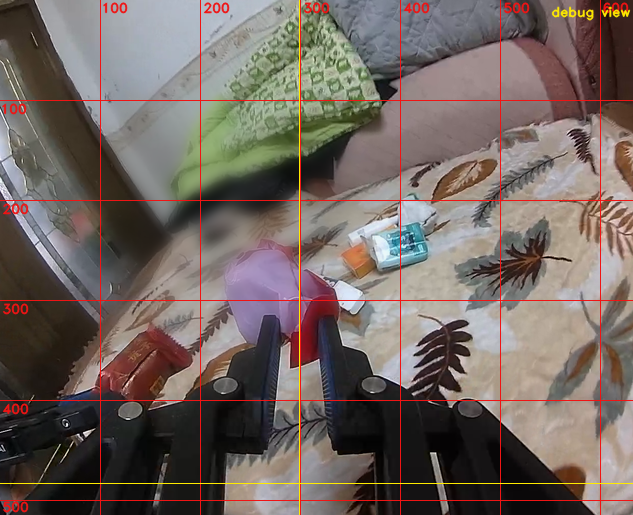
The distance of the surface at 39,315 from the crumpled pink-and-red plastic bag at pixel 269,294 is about 1.219 meters.
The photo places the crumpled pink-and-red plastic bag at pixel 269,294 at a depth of 0.127 meters.
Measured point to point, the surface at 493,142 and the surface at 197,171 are 0.803 meters apart.
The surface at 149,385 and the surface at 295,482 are 0.188 meters apart.
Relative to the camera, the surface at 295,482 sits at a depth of 0.249 meters.
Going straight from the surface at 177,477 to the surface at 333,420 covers 0.039 meters.
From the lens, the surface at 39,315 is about 0.800 meters away.
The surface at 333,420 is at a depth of 0.069 meters.
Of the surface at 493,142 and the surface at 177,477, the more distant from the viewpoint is the surface at 493,142.
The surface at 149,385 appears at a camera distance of 0.159 meters.
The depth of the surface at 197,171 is 0.860 meters.
